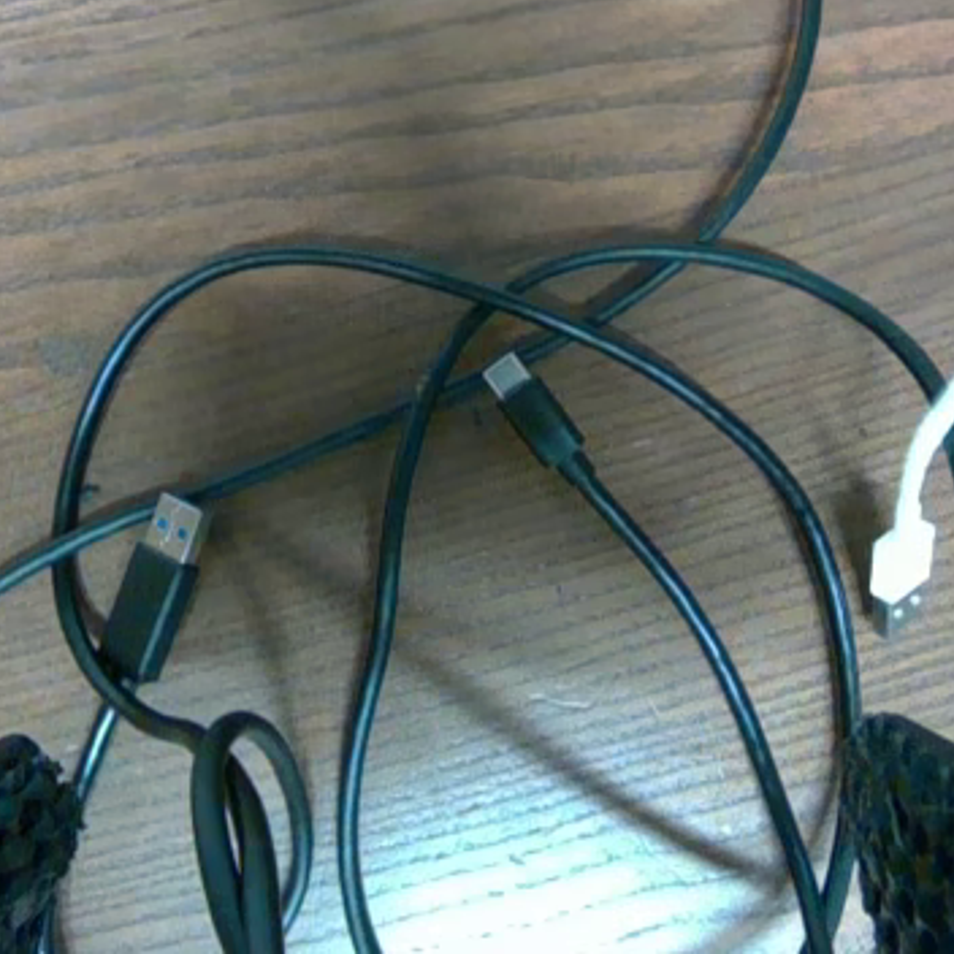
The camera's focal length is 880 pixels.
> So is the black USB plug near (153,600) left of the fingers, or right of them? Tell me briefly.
Easy: left.
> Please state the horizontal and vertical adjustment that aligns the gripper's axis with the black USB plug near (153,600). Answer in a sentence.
It's 0.061 m left and 0.034 m down in the gripper's frame.
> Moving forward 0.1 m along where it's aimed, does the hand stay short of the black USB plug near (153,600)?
No.
